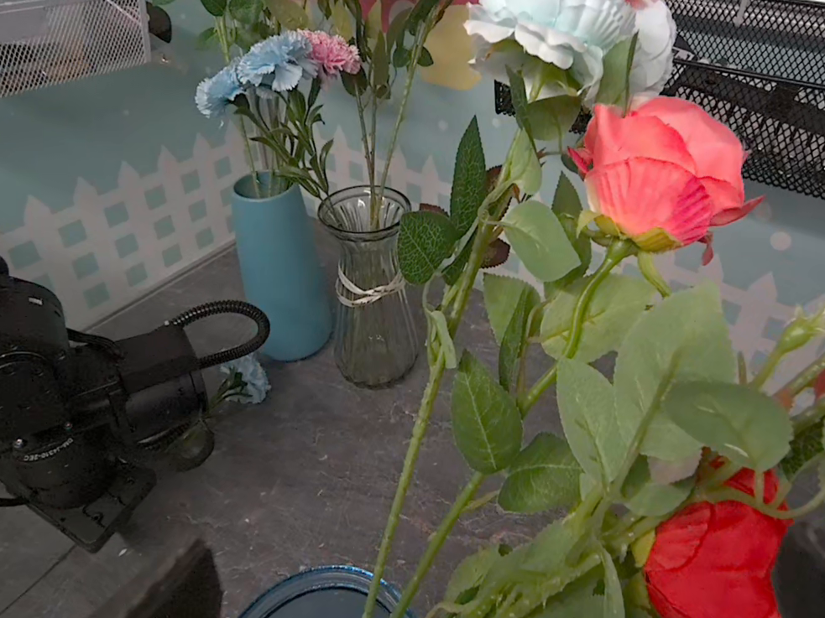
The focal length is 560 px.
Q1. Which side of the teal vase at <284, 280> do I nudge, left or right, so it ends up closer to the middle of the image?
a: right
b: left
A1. b: left

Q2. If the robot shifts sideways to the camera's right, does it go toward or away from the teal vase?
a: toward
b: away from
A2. b: away from

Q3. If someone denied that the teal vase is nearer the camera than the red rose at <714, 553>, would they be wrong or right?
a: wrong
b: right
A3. b: right

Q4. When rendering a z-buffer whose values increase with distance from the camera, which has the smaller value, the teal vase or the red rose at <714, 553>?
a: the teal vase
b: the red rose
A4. b: the red rose

